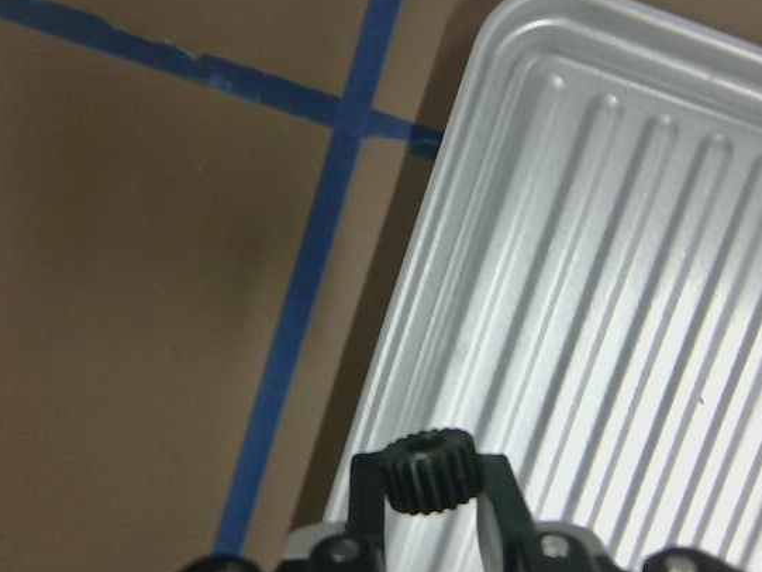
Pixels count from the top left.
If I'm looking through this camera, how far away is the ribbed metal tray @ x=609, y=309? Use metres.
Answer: Approx. 0.226 m.
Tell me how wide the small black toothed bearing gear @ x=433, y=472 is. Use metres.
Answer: Approx. 0.021 m.
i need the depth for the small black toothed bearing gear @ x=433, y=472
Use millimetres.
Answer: Approx. 140 mm.
